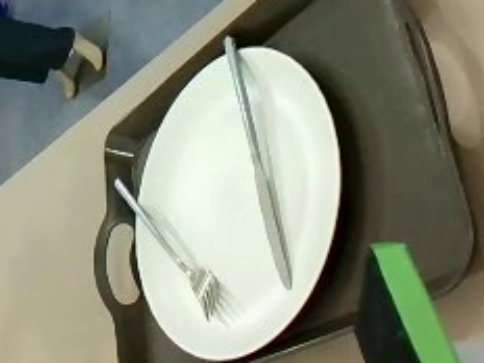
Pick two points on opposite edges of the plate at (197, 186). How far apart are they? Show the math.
True span ≈ 25.4 cm
Edge pixels: (223, 359), (254, 49)
Span in the image = √((254 − 223)² + (359 − 49)²) = 312 px
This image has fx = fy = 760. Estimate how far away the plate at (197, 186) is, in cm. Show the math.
Distance from the camera = focal length × true span / span in the image = 760 × 25.4 / 312 = 61.9 cm
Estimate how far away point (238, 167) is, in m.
0.626
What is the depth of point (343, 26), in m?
0.581
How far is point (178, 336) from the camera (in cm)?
61.6
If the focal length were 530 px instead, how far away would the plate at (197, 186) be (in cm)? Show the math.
Distance from the camera = focal length × true span / span in the image = 530 × 25.4 / 312 = 43.1 cm
